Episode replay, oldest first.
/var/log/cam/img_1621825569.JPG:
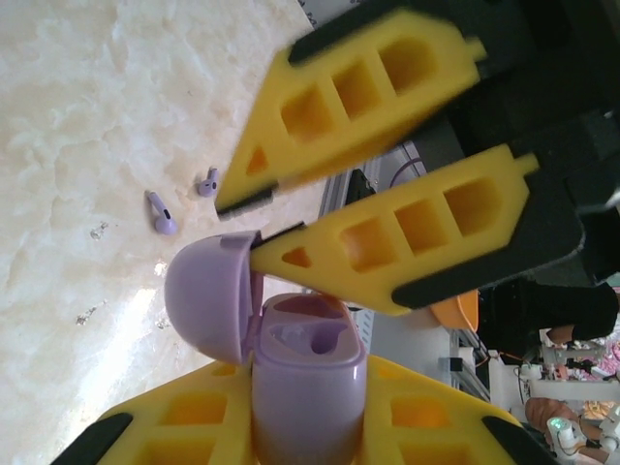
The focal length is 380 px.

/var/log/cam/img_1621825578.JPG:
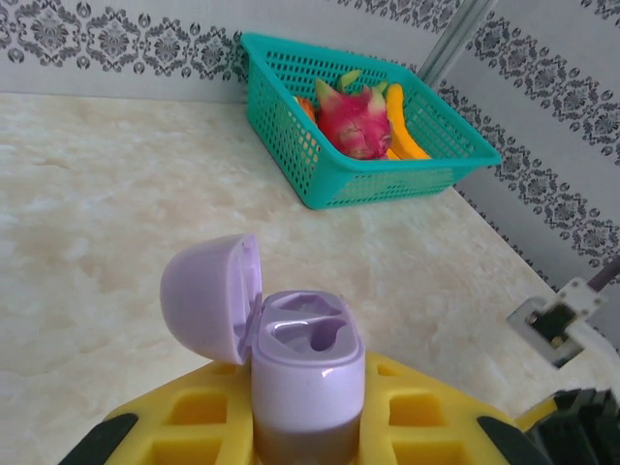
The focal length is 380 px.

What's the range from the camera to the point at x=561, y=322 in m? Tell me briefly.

0.226 m from the camera.

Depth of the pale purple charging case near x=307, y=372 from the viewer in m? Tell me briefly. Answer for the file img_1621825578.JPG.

0.060 m or so.

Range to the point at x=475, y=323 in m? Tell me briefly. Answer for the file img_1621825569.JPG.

Looks like 0.781 m.

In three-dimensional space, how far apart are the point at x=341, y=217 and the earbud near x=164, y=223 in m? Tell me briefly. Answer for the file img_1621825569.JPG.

approx 0.222 m

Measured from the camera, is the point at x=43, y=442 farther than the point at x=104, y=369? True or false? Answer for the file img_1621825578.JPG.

false

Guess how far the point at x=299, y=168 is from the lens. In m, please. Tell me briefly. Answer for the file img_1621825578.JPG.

I'd say 0.454 m.

